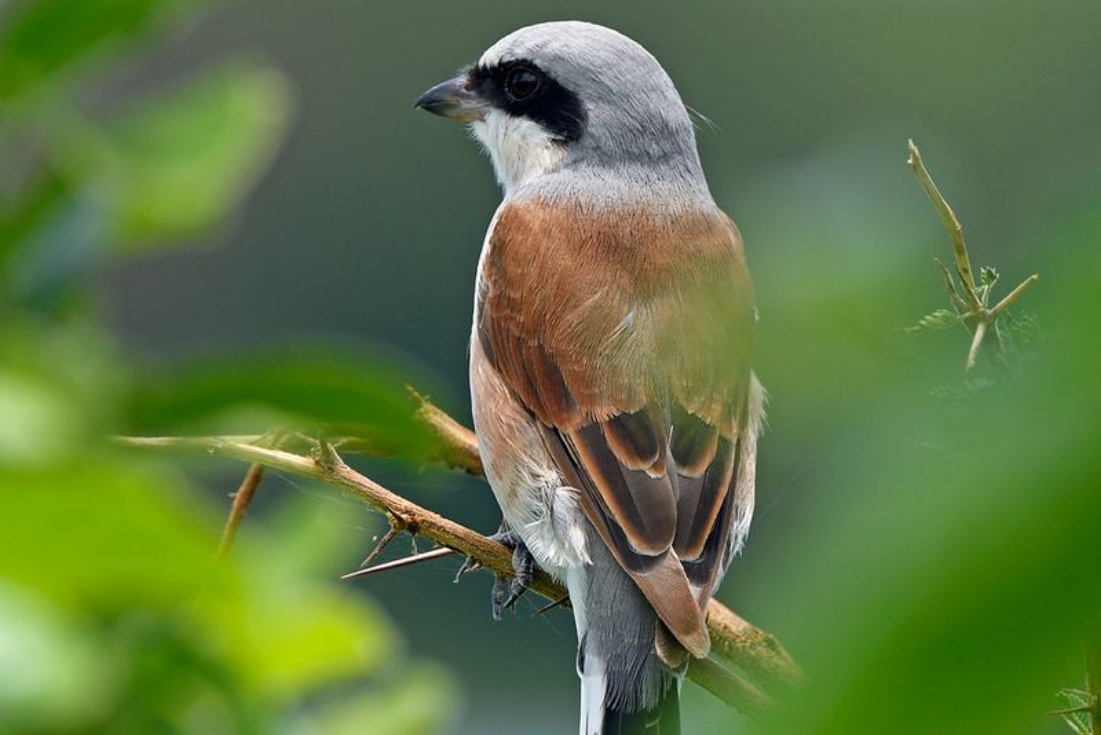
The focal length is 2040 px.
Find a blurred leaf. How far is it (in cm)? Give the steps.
Location: (285, 398)
Endpoints: (131, 395), (412, 403)
Size in the image = sqrt((412 - 131)^2 + (403 - 395)^2) = 281 px
Actual size: about 3.6 cm
Depth = focal length * actual size / size in the image = 2040 * 3.6 / 281 = 26.1 cm
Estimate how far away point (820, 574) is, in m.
0.241
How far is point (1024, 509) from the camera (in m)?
0.239
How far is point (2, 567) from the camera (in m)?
0.251
